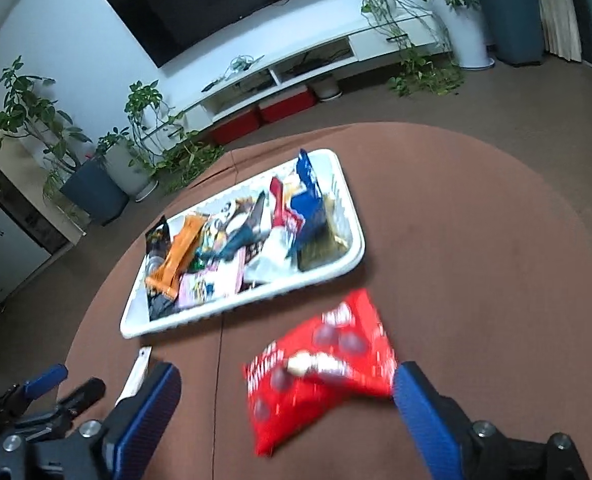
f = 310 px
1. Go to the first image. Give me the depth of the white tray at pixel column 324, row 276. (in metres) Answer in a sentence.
The z-distance from the camera to the white tray at pixel column 324, row 276 is 0.22 meters.
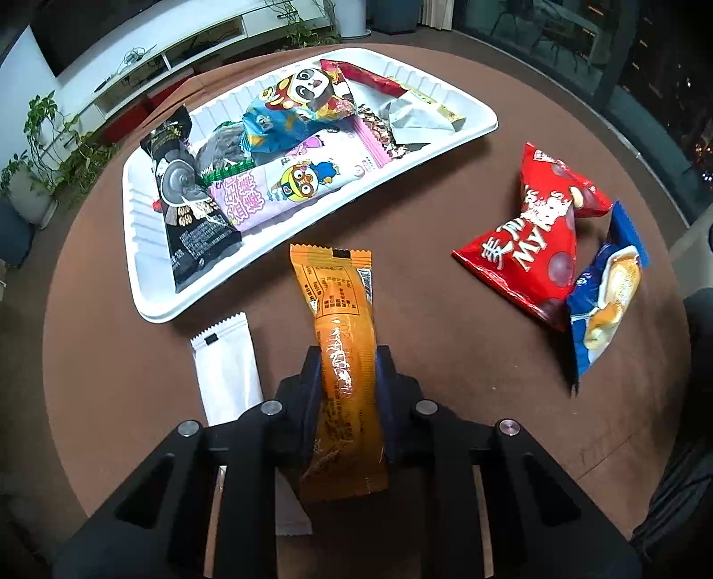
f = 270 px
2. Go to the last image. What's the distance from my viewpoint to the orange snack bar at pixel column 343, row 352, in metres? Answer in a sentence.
The z-distance from the camera to the orange snack bar at pixel column 343, row 352 is 0.10 meters.
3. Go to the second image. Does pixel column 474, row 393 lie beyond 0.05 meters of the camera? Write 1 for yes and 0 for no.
1
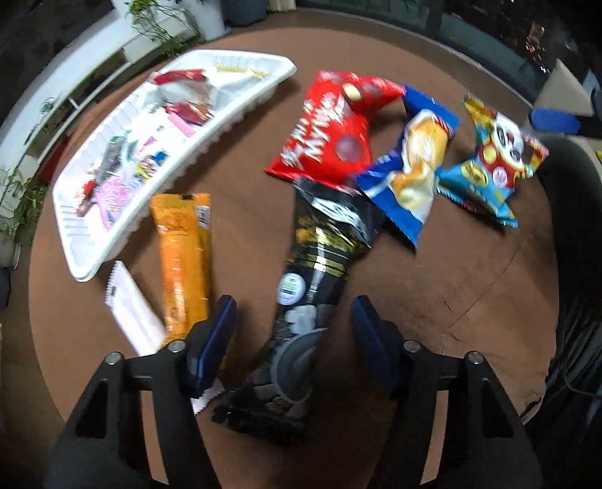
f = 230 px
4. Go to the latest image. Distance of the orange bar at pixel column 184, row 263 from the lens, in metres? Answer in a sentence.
The orange bar at pixel column 184, row 263 has a depth from the camera of 0.12 meters.
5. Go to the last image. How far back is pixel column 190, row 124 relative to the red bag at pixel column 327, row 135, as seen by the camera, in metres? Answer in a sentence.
Behind the red bag at pixel column 327, row 135, at a greater camera distance, sits pixel column 190, row 124, by 0.03 meters.
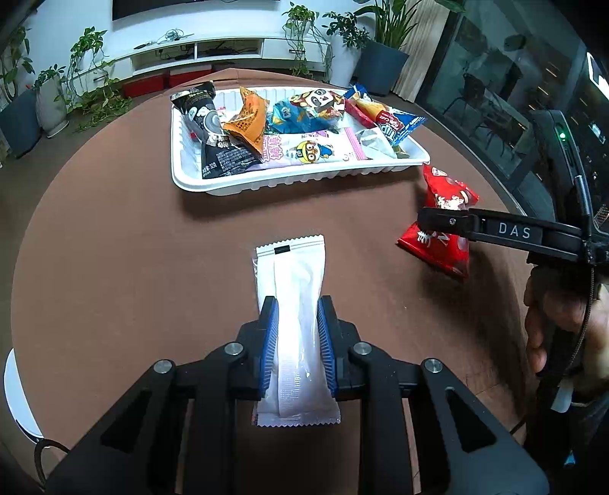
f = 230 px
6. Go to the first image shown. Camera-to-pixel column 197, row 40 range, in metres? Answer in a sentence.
The camera sees pixel column 197, row 40 at a depth of 1.62 meters.
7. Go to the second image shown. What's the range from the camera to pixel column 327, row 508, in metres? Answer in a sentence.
The distance from the camera to pixel column 327, row 508 is 0.10 meters.
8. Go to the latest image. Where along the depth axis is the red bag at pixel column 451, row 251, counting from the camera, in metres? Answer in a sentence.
The red bag at pixel column 451, row 251 has a depth from the camera of 0.17 meters.
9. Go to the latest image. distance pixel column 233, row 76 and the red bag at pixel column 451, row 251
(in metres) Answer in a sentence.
The actual distance between pixel column 233, row 76 and the red bag at pixel column 451, row 251 is close to 0.42 meters.
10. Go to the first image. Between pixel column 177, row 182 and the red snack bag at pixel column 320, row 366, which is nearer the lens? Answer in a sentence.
Out of the red snack bag at pixel column 320, row 366 and pixel column 177, row 182, closest to the camera is the red snack bag at pixel column 320, row 366.
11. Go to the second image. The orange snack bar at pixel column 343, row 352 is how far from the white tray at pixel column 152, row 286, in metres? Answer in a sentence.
The vector from the white tray at pixel column 152, row 286 to the orange snack bar at pixel column 343, row 352 has a length of 0.12 meters.
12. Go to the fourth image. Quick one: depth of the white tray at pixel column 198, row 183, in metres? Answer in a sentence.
The scene depth at the white tray at pixel column 198, row 183 is 0.14 meters.
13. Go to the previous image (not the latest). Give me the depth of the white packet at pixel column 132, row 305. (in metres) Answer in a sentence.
Looking through the camera, the white packet at pixel column 132, row 305 is about 0.13 meters away.
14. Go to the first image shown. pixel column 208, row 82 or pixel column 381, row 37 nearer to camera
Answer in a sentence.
Between pixel column 208, row 82 and pixel column 381, row 37, the lens is nearest to pixel column 381, row 37.
